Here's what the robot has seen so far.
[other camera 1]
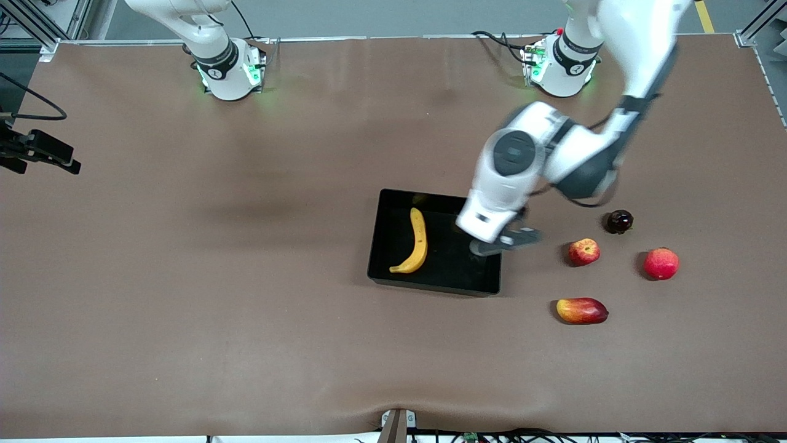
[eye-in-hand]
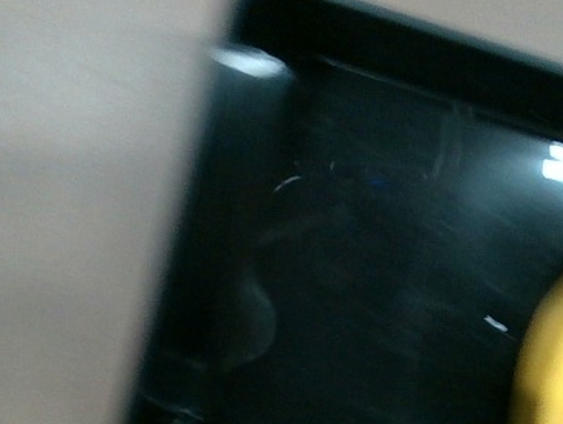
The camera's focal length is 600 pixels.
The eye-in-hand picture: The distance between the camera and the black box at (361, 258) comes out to 0.328 m.
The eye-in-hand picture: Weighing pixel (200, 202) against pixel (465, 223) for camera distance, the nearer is pixel (200, 202).
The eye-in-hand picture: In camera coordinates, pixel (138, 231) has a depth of 0.353 m.
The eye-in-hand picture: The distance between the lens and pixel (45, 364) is 0.370 m.
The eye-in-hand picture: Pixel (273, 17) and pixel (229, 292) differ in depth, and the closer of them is pixel (273, 17).
